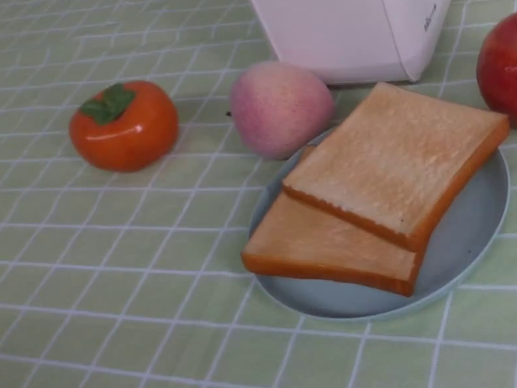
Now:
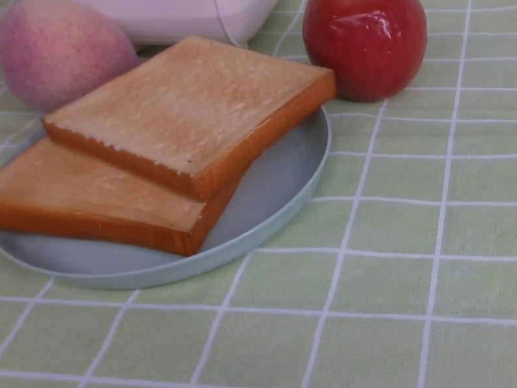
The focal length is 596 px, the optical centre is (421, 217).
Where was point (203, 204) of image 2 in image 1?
[414, 253]
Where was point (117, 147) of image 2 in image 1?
[344, 208]
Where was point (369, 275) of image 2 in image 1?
out of view
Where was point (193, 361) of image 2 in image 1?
[423, 387]
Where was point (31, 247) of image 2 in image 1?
[286, 285]
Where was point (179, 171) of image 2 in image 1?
[396, 231]
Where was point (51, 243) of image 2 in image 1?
[300, 282]
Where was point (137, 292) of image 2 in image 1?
[370, 325]
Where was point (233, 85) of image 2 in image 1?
[422, 137]
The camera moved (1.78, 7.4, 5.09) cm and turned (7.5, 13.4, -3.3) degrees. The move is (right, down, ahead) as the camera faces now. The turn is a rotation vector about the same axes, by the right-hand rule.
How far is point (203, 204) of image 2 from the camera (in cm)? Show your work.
Match in image 1: (414, 253)
Lens distortion: small
With the camera's turn undone = (414, 253) rotated by (-7.5, -13.4, 3.3) degrees = (266, 330)
Disparity in y = 330 − 204 = 126 px
Pixels from centre = 330 − 217 = 113 px
Depth = (focal length × move down − pixels from centre × move ahead) / disparity = (596 × 7.4 − 113 × 5.09) / 126 = (4410.4 − 575.17) / 126 = 3835.23 / 126 = 30.4 cm
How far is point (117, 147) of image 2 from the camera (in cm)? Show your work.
Match in image 1: (344, 208)
Lens distortion: small
With the camera's turn undone = (344, 208) rotated by (-7.5, -13.4, 3.3) degrees = (192, 280)
Disparity in y = 280 − 147 = 133 px
Pixels from centre = 280 − 217 = 63 px
Depth = (focal length × move down − pixels from centre × move ahead) / disparity = (596 × 7.4 − 63 × 5.09) / 133 = (4410.4 − 320.67) / 133 = 4089.73 / 133 = 30.7 cm
